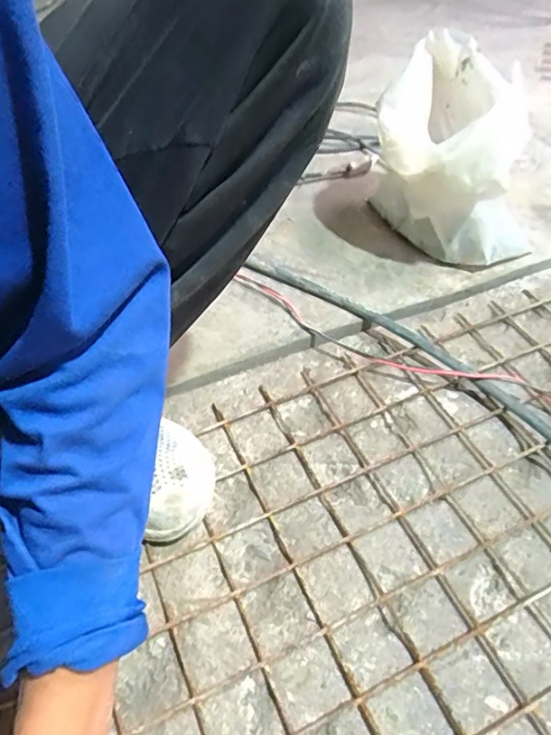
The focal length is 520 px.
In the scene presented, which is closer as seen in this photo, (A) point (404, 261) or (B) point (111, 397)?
(B) point (111, 397)

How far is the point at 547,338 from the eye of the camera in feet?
2.101

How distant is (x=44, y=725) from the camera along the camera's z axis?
0.820ft

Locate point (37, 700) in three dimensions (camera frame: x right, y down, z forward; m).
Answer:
(-0.116, 0.162, 0.252)

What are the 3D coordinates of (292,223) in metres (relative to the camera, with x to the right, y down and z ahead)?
(0.025, -0.214, 0.768)

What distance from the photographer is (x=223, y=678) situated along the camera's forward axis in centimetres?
39.4

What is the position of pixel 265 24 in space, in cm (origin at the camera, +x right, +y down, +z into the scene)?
(-0.5, -17.7, 26.7)

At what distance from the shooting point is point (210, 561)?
45.3cm

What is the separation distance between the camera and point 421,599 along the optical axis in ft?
1.430

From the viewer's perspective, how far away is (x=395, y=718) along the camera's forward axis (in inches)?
14.91

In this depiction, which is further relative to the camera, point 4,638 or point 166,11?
point 4,638

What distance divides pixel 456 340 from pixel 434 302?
0.065 metres

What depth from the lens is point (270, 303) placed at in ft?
2.146

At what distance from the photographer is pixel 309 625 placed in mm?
419

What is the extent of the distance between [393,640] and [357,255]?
1.612 feet

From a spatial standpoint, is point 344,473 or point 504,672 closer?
point 504,672

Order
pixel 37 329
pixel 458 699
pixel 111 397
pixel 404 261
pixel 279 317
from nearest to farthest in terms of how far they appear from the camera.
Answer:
pixel 37 329 → pixel 111 397 → pixel 458 699 → pixel 279 317 → pixel 404 261

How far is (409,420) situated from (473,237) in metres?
0.277

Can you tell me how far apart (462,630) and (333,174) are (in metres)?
0.703

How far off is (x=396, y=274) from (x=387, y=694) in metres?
0.488

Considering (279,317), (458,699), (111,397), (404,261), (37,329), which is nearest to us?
(37,329)

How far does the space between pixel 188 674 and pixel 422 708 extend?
0.579 feet

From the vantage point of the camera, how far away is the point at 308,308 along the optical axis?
0.647m
